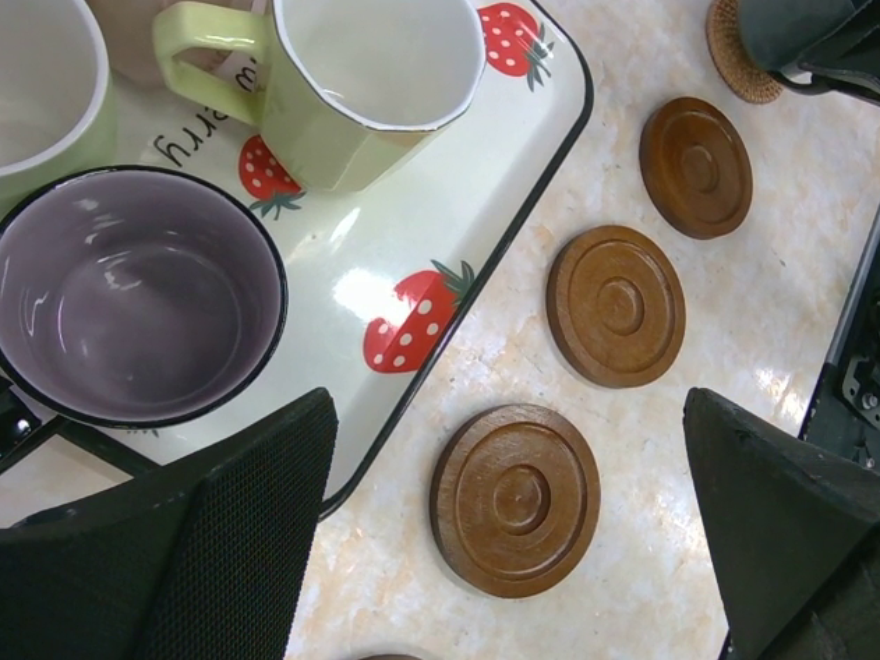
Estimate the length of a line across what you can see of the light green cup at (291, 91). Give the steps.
Physical size ≈ 11.9 cm
Edges: (175, 91), (473, 91)
Size in the image = 473 - 175 = 298 px
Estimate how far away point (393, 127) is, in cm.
22.4
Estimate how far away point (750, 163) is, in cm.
48.6
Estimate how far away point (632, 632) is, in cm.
38.8
